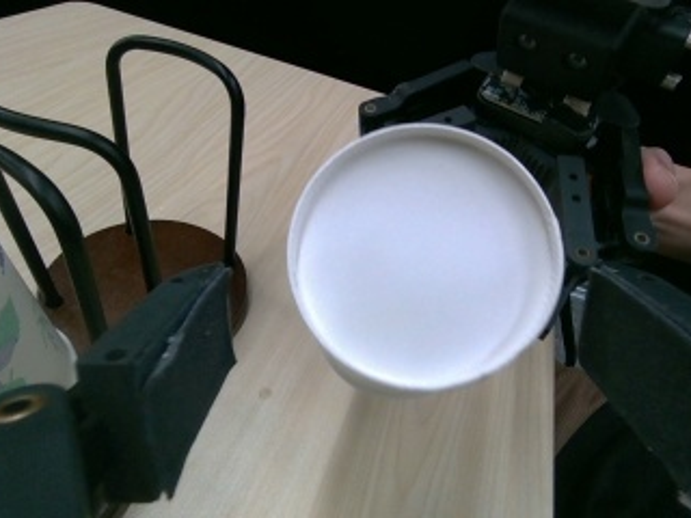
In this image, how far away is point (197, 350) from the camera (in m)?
0.084

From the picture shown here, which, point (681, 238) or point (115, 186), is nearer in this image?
point (681, 238)

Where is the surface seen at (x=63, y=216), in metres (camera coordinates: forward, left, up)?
(0.138, 0.082, 0.012)

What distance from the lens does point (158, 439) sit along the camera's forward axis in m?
0.071

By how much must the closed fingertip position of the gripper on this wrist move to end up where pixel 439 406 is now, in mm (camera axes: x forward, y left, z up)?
(136, -37, -72)

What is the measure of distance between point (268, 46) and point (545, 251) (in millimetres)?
797

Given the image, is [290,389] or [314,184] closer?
[314,184]

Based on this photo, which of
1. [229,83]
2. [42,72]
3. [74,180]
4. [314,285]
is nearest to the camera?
[314,285]

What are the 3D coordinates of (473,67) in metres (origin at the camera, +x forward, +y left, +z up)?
(0.202, -0.056, 0.083)

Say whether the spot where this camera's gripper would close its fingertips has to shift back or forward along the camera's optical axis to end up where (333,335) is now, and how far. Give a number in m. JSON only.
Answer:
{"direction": "back", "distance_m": 0.021}

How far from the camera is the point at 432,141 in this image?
9.6cm

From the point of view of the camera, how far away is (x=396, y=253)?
9.4cm

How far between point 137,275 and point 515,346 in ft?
0.765

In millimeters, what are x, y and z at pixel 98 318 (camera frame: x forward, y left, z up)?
(167, 87, -21)

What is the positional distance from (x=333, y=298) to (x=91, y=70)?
0.474m

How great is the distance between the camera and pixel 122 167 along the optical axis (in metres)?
0.161

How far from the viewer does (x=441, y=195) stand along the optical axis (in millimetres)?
94

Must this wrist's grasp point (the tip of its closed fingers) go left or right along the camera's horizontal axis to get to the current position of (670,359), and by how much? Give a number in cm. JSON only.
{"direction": "right", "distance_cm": 3.5}

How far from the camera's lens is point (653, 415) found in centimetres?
7.1

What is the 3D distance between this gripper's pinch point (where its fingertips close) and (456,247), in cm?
2.5

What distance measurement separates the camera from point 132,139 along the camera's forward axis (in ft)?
1.256

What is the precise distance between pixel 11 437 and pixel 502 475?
22.2 cm

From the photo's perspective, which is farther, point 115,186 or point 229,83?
point 115,186

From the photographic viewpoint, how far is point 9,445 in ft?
0.188

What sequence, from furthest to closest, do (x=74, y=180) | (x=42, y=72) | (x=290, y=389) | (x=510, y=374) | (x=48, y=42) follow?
(x=48, y=42)
(x=42, y=72)
(x=74, y=180)
(x=510, y=374)
(x=290, y=389)

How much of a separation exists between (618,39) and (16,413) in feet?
0.629
